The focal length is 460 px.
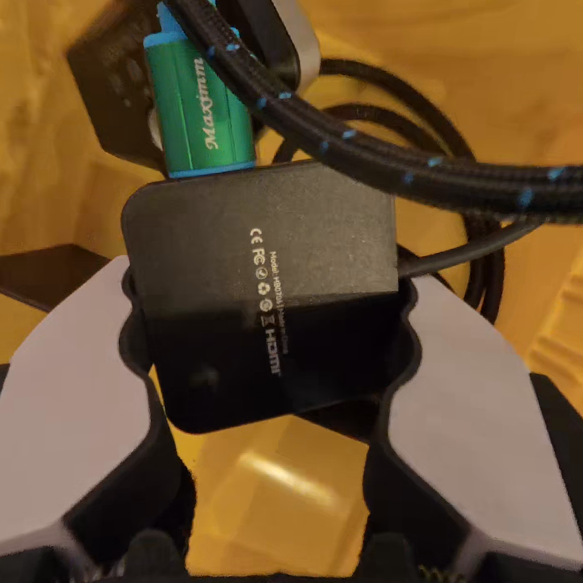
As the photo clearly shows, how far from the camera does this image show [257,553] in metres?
0.233

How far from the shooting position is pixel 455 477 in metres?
0.069

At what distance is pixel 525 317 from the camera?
177mm

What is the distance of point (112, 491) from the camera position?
6.3cm

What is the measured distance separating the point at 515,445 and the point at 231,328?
61 millimetres

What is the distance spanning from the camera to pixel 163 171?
140 millimetres

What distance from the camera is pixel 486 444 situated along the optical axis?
7.4cm

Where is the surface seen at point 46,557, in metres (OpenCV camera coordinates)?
(-0.032, 0.034, 0.056)

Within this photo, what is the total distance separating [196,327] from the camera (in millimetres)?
105

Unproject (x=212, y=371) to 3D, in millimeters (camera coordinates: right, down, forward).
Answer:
(-20, 20, 108)

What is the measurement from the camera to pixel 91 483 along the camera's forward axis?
0.064 m

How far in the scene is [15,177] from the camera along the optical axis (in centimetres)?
15.7

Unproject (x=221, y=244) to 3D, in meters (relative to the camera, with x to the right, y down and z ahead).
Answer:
(-0.016, -0.010, 0.102)
